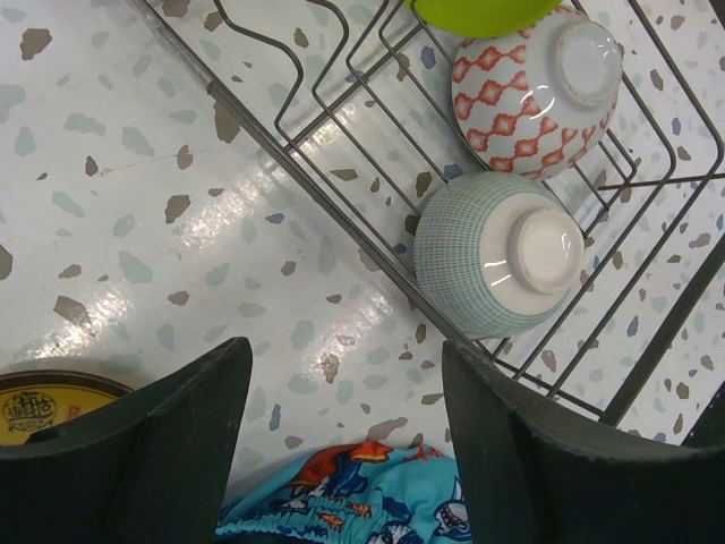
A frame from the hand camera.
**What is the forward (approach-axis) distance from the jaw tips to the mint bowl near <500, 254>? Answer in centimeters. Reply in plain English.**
Depth-wise, along the approach, the mint bowl near <500, 254> lies in front of the fingers by 9.2cm.

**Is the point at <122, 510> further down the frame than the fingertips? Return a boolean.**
True.

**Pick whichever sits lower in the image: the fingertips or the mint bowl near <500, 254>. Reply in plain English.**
The fingertips are lower in the image.

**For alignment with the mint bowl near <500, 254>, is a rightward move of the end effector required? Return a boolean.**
True

